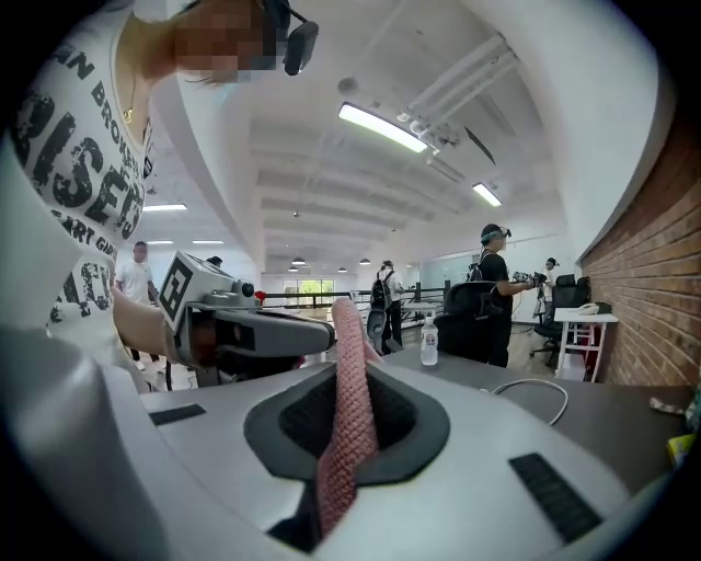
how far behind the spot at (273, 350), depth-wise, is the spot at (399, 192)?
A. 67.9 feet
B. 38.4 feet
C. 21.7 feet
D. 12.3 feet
D. 12.3 feet
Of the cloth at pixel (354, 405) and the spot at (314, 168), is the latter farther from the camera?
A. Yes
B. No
A. Yes
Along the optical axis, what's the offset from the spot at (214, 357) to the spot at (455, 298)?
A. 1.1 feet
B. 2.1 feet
B. 2.1 feet
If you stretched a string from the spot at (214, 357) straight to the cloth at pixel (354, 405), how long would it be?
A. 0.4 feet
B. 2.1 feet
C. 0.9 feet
A. 0.4 feet
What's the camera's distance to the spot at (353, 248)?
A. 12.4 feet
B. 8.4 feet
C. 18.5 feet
C. 18.5 feet
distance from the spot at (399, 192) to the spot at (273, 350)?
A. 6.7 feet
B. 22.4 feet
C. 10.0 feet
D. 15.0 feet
D. 15.0 feet
